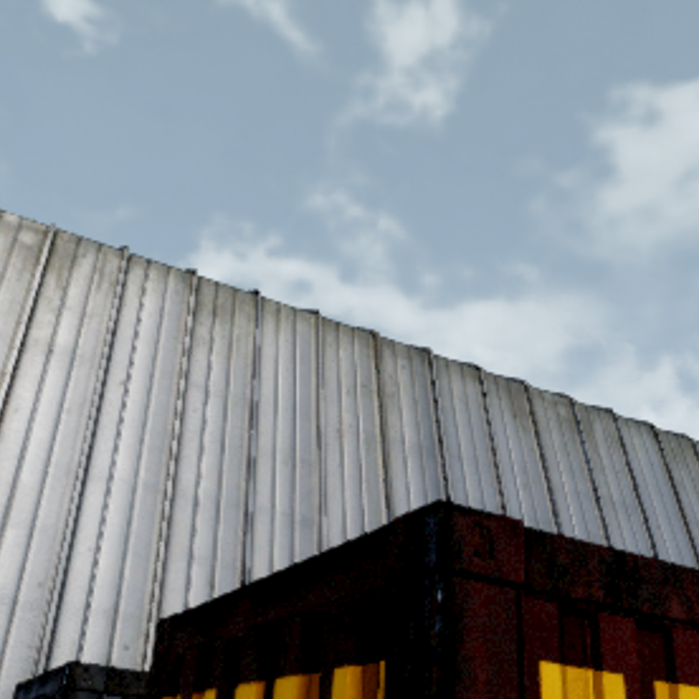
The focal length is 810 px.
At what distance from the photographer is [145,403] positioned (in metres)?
14.4

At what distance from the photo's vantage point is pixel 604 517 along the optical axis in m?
18.5

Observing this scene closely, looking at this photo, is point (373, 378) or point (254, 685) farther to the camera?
point (373, 378)

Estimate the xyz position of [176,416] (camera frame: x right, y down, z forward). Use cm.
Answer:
(-306, 119, 1443)

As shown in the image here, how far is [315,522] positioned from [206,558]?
2249 millimetres

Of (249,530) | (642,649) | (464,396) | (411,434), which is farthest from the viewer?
(464,396)

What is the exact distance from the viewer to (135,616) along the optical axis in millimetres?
12122

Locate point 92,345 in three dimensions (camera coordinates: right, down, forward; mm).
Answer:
(-4591, -67, 14565)

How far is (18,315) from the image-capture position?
558 inches

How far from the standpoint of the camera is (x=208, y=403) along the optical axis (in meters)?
15.1

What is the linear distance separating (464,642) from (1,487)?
38.2 ft

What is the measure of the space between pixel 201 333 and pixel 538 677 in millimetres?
14253

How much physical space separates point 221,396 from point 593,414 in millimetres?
10397

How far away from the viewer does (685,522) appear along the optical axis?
2001 cm

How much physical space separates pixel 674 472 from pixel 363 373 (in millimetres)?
9347

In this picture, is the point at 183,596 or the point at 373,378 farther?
the point at 373,378

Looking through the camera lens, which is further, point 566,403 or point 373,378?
point 566,403

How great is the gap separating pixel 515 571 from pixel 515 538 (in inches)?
3.6

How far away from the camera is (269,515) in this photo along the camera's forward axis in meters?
14.3

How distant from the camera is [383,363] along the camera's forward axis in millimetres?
18098

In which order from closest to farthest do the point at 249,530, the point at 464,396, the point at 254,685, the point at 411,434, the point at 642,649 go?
the point at 642,649
the point at 254,685
the point at 249,530
the point at 411,434
the point at 464,396

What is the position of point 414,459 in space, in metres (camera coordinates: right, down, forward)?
(1.35, 2.28, 16.81)

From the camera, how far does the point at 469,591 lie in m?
2.15
